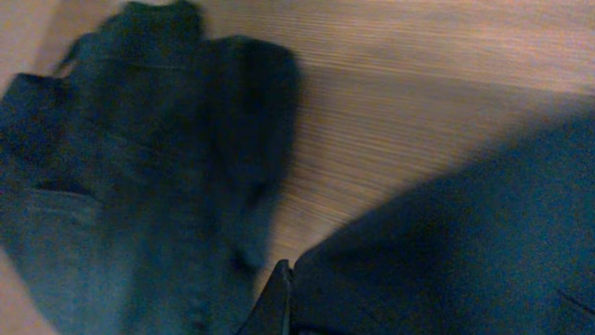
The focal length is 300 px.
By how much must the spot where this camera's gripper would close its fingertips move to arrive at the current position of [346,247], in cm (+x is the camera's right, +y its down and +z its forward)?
(3.0, 1.5, 8.9)

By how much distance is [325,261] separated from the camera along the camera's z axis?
0.188m

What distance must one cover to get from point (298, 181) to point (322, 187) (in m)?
0.018

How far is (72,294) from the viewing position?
0.157 metres

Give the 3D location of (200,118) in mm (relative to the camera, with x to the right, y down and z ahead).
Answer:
(-58, -29, 178)

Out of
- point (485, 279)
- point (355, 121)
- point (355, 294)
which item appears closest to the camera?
point (485, 279)

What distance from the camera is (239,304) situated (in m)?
0.182

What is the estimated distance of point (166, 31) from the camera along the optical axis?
0.578 feet

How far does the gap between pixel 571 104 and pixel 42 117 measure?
331mm

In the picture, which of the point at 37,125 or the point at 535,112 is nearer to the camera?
the point at 535,112

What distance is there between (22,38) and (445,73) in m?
0.515

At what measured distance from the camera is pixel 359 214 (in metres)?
0.187

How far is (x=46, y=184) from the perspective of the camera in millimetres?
166

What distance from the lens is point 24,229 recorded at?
175 mm

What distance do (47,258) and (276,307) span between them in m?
0.170

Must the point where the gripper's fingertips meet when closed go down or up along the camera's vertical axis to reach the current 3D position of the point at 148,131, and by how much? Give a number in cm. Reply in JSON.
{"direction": "up", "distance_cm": 5.3}

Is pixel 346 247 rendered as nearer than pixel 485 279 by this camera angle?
No

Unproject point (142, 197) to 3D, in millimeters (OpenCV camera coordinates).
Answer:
(-80, 15, 155)

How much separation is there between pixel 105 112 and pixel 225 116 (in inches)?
2.60

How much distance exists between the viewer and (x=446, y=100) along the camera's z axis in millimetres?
180

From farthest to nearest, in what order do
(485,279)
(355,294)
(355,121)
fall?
(355,121) → (355,294) → (485,279)

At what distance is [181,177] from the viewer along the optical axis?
16.8 cm

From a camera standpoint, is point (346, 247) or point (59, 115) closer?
point (346, 247)

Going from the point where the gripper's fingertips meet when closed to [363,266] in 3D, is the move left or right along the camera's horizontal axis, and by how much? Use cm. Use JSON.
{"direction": "right", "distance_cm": 4.0}

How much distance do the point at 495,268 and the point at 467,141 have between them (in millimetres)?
68

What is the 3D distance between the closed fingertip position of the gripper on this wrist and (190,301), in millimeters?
95

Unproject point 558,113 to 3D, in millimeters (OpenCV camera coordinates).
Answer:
(135, -29, 155)
